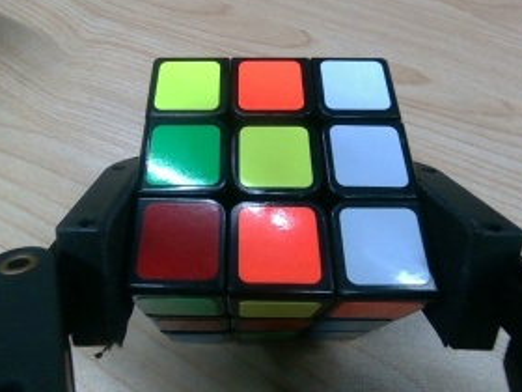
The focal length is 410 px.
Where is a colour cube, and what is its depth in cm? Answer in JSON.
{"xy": [280, 241], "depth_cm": 6.7}
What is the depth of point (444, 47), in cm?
17.3
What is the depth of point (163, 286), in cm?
6.8
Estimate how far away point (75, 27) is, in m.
0.185
